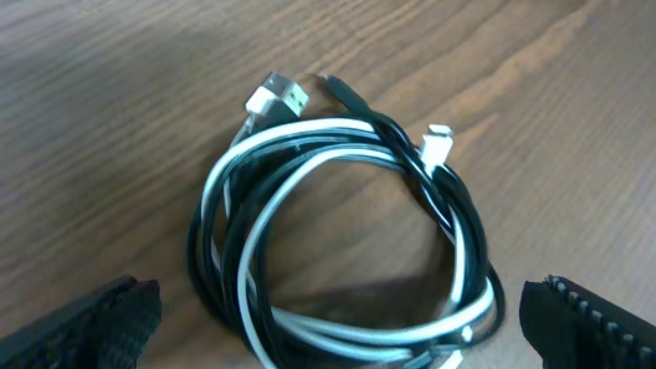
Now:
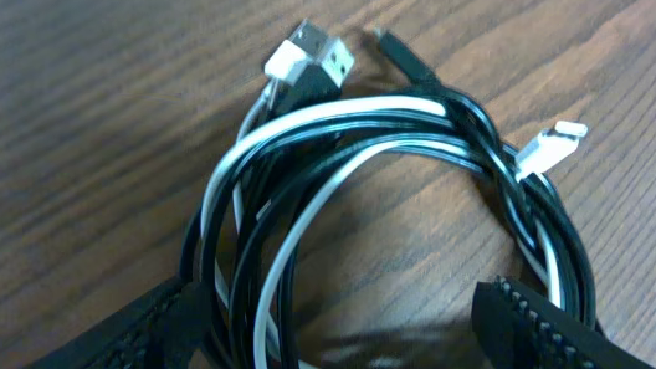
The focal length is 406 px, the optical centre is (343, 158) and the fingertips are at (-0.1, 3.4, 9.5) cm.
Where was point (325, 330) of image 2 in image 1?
[293, 291]
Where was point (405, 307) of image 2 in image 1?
[355, 273]
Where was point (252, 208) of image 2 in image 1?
[237, 200]
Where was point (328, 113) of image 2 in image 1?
[287, 132]
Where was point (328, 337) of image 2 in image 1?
[297, 296]
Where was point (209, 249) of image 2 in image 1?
[207, 232]
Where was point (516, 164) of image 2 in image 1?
[421, 161]
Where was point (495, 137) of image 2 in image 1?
[408, 144]
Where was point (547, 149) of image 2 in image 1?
[433, 146]
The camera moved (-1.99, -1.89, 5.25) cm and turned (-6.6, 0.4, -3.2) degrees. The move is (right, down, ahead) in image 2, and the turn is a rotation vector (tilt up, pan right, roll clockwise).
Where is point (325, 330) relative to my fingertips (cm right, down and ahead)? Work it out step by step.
Match in image 1: (293, 291)
Lens distortion: small
Without the rotation = (293, 291) rotated by (6.6, -0.4, 3.2) degrees = (286, 238)
Disparity in y = 238 − 330 = -92 px
Pixels from centre = 238 − 158 = 80 px
Depth = (focal length × move down − pixels from centre × move ahead) / disparity = (406 × (-1.89) − 80 × 5.25) / (-92) = (-767.34 − 420) / (-92) = -1187.34 / (-92) = 12.9 cm
Right of the camera = (x − centre x) × depth / focal length = (325 − 343) × 12.9 / 406 = -0.6 cm
Down from the camera = (y − centre y) × depth / focal length = (330 − 158) × 12.9 / 406 = 5.5 cm
From the fingertips = (right, down, depth) − fingertips = (-0.6, 5.5, 12.9) − (-0.1, 3.4, 9.5) = (-0.5, 2.1, 3.4) cm
Would closing now pinch that exact spot? no
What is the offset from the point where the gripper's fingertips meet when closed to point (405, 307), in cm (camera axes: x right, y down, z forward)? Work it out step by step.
Match in image 1: (355, 273)
Lens distortion: small
Without the rotation = (355, 273) rotated by (6.6, -0.4, 3.2) degrees = (347, 224)
Disparity in y = 224 − 307 = -83 px
Pixels from centre = 224 − 158 = 66 px
Depth = (focal length × move down − pixels from centre × move ahead) / disparity = (406 × (-1.89) − 66 × 5.25) / (-83) = (-767.34 − 346.5) / (-83) = -1113.84 / (-83) = 13.4 cm
Right of the camera = (x − centre x) × depth / focal length = (405 − 343) × 13.4 / 406 = 2.0 cm
Down from the camera = (y − centre y) × depth / focal length = (307 − 158) × 13.4 / 406 = 4.9 cm
From the fingertips = (right, down, depth) − fingertips = (2.0, 4.9, 13.4) − (-0.1, 3.4, 9.5) = (2.1, 1.5, 3.9) cm
Would closing now pinch that exact spot? no
